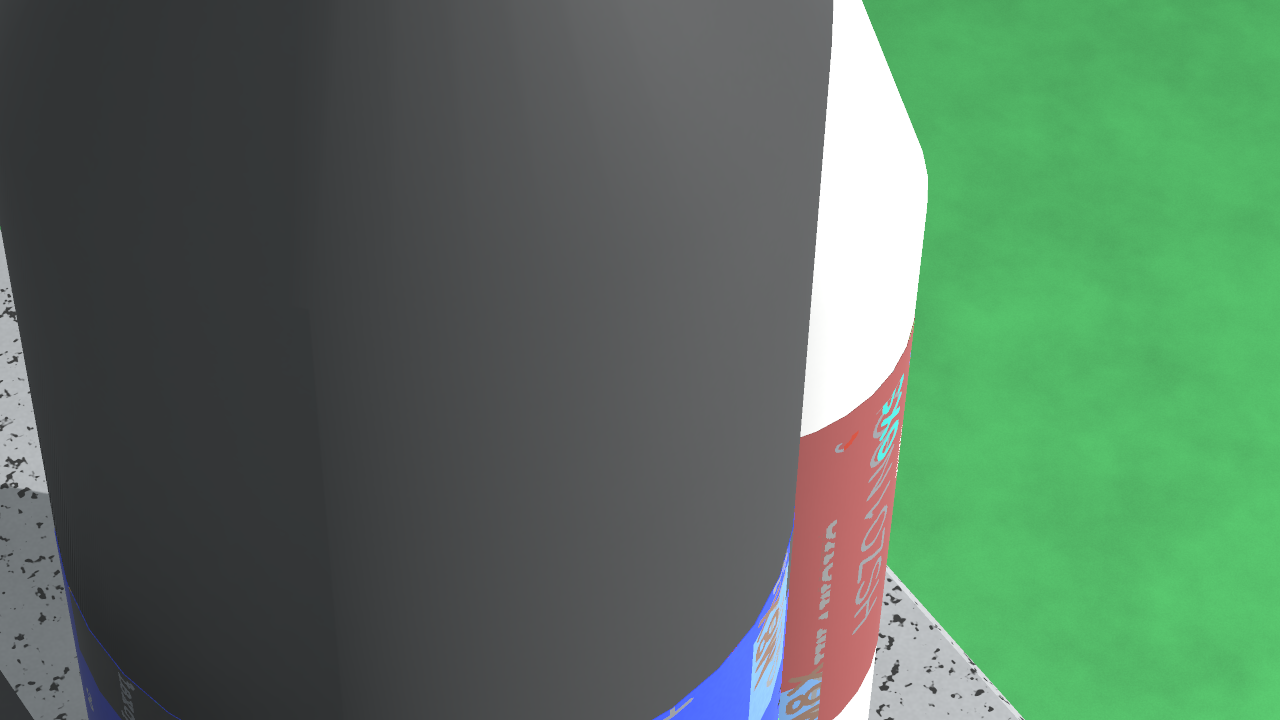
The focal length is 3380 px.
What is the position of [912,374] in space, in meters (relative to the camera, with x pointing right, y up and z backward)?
(0.136, -0.007, -1.682)

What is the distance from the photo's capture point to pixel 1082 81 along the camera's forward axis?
1824 mm

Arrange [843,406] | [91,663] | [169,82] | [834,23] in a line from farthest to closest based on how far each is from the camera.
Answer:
[843,406] → [834,23] → [91,663] → [169,82]

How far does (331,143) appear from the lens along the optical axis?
0.310 meters

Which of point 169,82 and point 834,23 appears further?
point 834,23

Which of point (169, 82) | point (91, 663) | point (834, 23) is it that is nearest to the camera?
point (169, 82)

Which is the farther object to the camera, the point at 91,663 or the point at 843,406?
the point at 843,406

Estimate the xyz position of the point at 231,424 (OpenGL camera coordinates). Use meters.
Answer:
(-0.040, -0.006, -0.332)

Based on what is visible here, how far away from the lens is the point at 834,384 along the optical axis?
456 mm

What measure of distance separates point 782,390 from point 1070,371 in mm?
1336

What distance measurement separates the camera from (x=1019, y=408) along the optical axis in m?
1.668

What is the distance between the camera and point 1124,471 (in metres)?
1.642

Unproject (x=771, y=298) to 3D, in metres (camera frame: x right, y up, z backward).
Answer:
(0.013, 0.006, -0.346)

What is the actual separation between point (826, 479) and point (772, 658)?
0.069m

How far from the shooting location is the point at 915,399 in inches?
65.78

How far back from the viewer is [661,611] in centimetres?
36.6

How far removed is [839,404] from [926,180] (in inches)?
1.29

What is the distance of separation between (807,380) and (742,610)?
0.243ft

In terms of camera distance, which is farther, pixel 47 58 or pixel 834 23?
pixel 834 23

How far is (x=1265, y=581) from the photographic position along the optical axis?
1.599m

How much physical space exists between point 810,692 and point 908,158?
9.7cm

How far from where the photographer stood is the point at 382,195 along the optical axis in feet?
1.022
